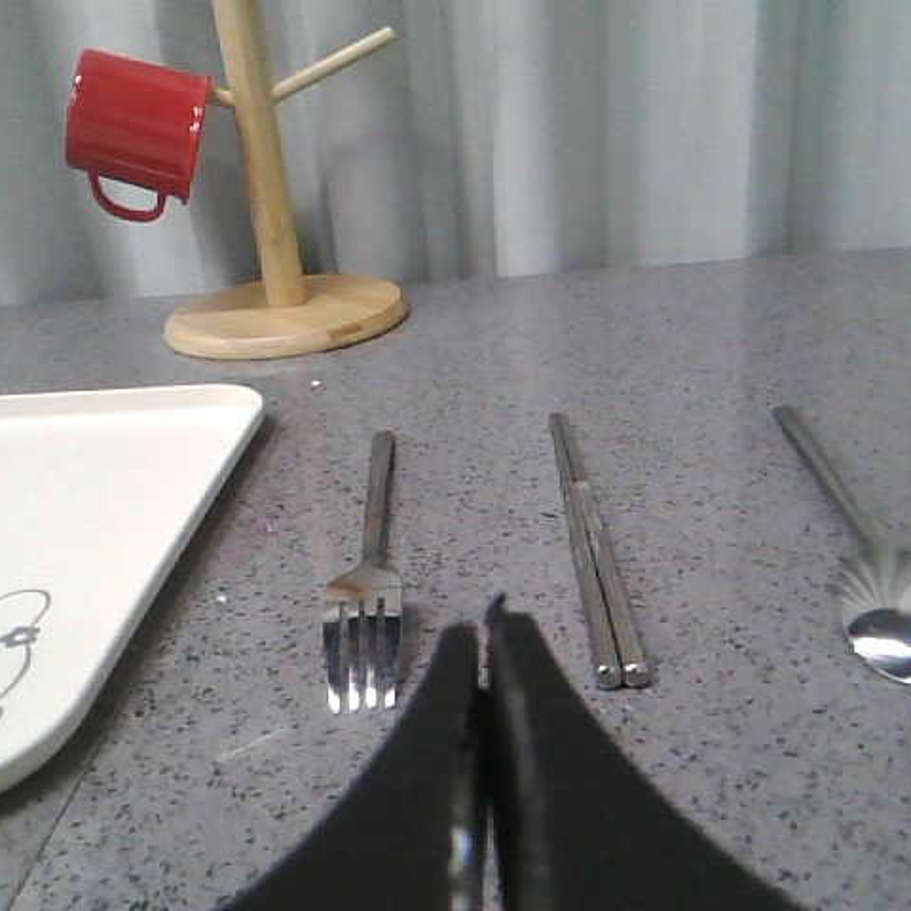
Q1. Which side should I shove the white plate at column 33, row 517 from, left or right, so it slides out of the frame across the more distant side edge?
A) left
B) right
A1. A

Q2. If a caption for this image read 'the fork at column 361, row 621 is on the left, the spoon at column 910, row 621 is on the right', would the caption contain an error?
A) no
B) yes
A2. A

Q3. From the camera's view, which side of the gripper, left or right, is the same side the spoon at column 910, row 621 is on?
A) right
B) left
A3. A

